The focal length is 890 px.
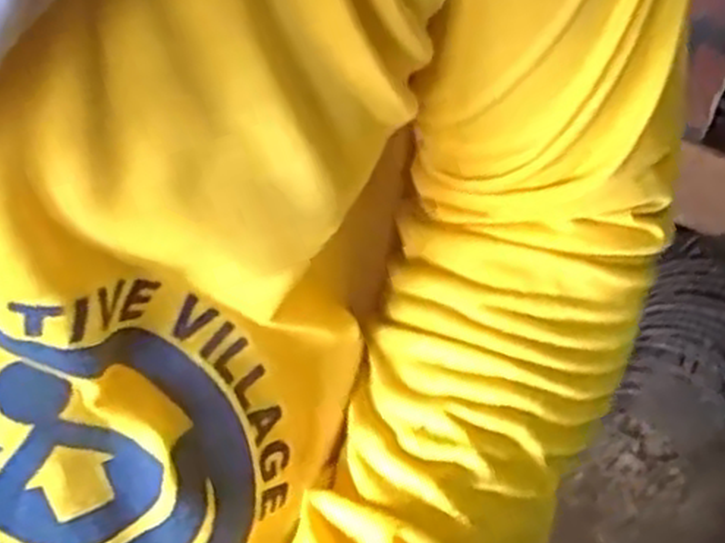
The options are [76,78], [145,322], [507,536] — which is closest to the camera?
[76,78]

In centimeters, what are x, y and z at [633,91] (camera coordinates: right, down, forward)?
(8.3, -5.5, 26.8)

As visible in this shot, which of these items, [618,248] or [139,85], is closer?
[139,85]

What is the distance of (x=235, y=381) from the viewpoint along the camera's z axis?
11.37 inches

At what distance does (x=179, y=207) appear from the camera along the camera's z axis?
8.23 inches

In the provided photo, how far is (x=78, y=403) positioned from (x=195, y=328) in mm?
39

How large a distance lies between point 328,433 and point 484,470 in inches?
2.43

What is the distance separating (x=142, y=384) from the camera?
272 mm

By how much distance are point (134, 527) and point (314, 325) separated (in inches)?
3.30

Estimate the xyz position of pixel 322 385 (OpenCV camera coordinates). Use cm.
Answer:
(-1.3, 4.0, 31.6)

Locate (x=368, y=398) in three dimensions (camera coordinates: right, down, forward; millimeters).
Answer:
(3, 46, 323)

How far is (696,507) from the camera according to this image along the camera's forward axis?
126.2 centimetres

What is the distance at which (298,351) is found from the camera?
0.302m

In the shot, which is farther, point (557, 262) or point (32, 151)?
point (557, 262)

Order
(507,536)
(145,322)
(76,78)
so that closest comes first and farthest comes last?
(76,78)
(145,322)
(507,536)

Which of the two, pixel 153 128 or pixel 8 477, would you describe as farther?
pixel 8 477

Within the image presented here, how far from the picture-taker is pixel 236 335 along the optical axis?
28.4cm

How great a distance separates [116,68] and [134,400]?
0.119 m

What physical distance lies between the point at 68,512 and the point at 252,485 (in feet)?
0.187

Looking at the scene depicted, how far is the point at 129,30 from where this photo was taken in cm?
17.8

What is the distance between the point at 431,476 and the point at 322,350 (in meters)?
0.057

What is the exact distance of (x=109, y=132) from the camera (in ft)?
0.624

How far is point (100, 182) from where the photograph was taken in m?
0.196
